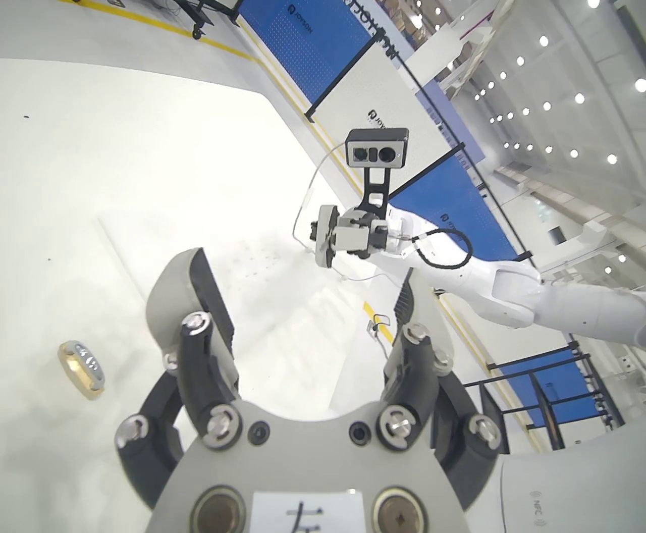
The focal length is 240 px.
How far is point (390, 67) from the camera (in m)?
2.417
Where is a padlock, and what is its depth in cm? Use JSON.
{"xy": [80, 368], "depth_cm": 15.9}
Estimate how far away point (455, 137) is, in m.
2.536
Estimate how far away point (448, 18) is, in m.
4.863
